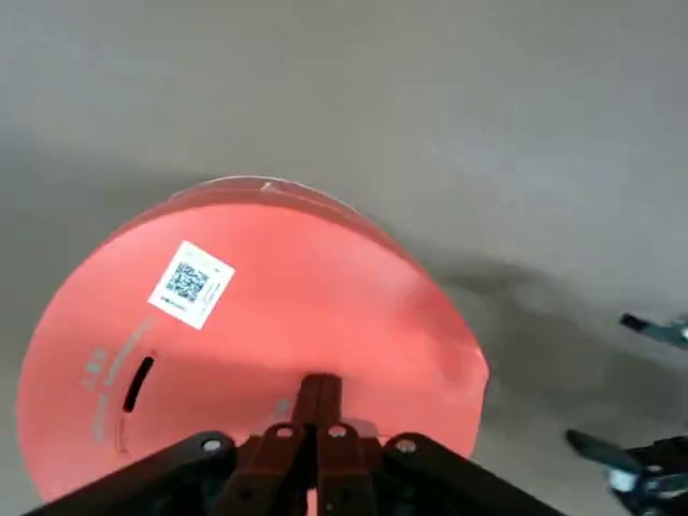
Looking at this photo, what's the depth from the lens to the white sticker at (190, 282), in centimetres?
about 14.5 centimetres
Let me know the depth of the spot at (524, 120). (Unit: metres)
about 0.331 metres
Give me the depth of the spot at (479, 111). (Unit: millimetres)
about 324 millimetres
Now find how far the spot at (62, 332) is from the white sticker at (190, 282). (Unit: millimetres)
about 47 millimetres
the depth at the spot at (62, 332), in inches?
about 5.6 inches
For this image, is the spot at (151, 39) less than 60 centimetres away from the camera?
yes
